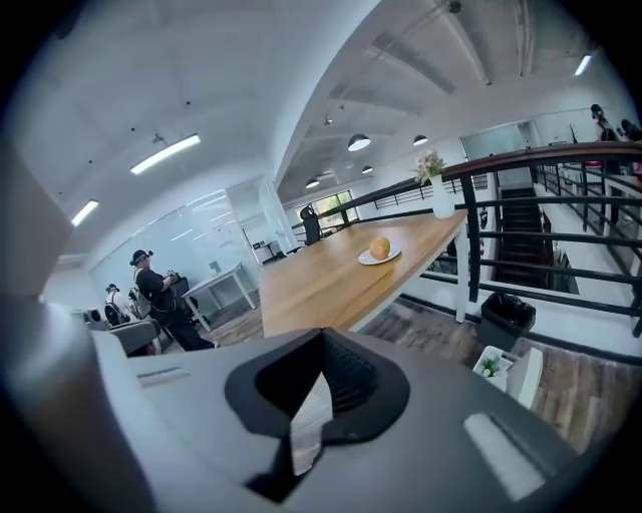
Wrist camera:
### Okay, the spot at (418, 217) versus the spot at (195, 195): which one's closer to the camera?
the spot at (418, 217)

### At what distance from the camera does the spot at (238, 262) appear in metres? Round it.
~3.1 m

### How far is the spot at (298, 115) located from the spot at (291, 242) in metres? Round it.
~2.5 m

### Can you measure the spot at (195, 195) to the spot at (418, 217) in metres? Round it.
~3.9 m

